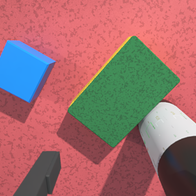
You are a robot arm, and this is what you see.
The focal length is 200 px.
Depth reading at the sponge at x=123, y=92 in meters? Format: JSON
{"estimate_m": 0.193}
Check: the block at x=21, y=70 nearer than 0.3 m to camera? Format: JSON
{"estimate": true}
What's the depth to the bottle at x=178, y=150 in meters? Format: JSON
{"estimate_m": 0.128}
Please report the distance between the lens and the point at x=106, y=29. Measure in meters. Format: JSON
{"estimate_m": 0.210}
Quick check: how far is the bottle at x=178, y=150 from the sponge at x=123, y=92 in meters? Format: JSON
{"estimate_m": 0.082}
